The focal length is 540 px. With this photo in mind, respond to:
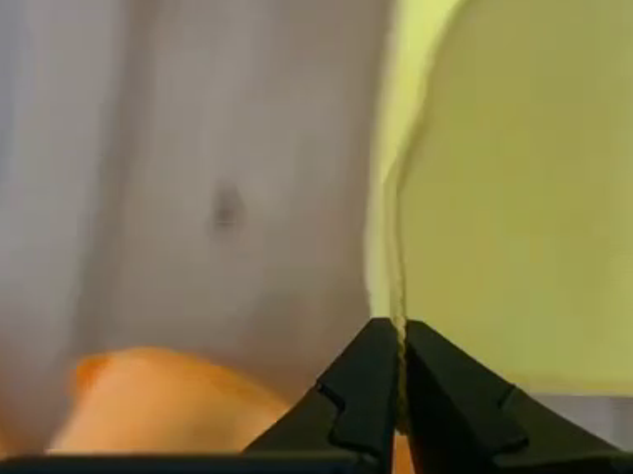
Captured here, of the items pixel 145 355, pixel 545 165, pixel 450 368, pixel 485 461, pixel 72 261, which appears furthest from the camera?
pixel 545 165

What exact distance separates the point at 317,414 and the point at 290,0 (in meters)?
0.196

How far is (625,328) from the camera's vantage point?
225mm

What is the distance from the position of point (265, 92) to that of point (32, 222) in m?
0.098

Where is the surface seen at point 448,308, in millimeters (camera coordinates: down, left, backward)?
(29, -54, -215)

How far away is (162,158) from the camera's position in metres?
0.207

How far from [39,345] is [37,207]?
0.049 metres

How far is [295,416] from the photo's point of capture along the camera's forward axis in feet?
0.217

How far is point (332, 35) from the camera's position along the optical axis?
223 mm

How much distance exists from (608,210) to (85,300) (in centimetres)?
21.6

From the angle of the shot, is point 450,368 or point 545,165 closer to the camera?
point 450,368

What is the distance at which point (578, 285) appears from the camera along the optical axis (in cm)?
22.4

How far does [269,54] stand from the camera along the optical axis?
0.218 meters

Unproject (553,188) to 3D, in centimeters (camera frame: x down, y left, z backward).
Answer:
(-2.1, -10.2, -22.7)

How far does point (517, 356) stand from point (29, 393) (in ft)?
0.604

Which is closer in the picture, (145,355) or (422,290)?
(145,355)

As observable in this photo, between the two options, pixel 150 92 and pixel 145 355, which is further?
pixel 150 92

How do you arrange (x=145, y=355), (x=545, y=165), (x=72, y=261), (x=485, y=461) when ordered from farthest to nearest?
(x=545, y=165), (x=72, y=261), (x=145, y=355), (x=485, y=461)

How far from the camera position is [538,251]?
223 millimetres

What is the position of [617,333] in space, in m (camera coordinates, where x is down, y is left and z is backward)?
(0.042, -0.130, -0.224)

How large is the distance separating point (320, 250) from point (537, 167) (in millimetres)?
101

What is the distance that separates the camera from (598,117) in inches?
9.20

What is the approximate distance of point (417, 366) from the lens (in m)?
0.085
